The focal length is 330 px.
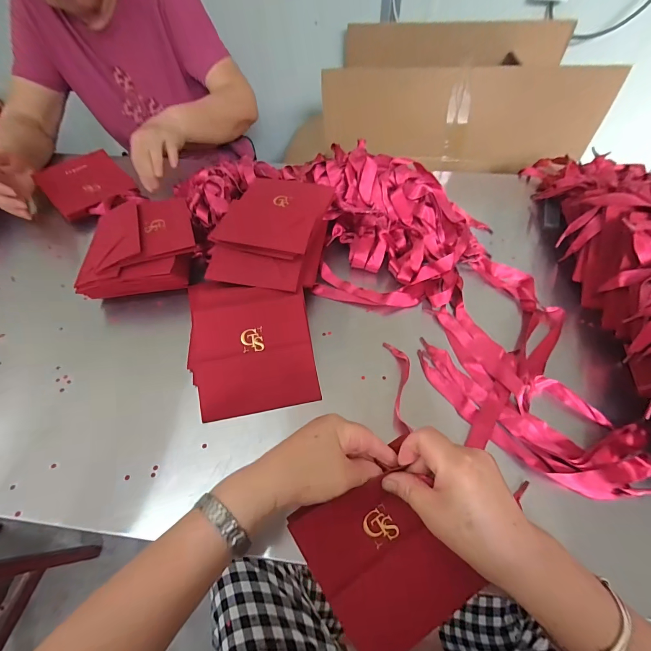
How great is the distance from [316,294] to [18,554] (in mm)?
1163

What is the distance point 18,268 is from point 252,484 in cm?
60.1

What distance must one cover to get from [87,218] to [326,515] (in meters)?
0.673

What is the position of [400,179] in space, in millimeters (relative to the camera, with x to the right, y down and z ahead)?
(116, -226, 512)

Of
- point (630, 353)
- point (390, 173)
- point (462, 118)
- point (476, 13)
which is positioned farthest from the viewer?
point (476, 13)

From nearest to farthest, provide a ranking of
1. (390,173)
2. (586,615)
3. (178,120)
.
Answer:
(586,615)
(390,173)
(178,120)

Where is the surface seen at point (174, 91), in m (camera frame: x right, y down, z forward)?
(-0.361, -0.556, 0.784)

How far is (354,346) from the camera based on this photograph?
44.5 cm

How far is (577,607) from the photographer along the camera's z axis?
216 mm

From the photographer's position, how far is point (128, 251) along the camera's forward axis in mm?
463

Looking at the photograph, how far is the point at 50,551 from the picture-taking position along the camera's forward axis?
0.982m

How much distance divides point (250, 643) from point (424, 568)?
0.939ft

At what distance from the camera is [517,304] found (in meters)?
0.483

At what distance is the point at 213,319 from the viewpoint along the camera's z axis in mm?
437

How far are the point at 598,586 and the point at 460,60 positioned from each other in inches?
46.18

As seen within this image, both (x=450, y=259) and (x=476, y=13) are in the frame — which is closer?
(x=450, y=259)

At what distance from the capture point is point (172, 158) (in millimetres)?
558

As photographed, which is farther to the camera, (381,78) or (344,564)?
(381,78)

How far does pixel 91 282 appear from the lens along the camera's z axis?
463 mm

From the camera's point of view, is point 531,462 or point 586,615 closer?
point 586,615

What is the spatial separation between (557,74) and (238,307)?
843 millimetres

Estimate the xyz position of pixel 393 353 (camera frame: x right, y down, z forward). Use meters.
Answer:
(0.089, 0.037, 0.433)

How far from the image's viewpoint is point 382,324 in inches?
18.57
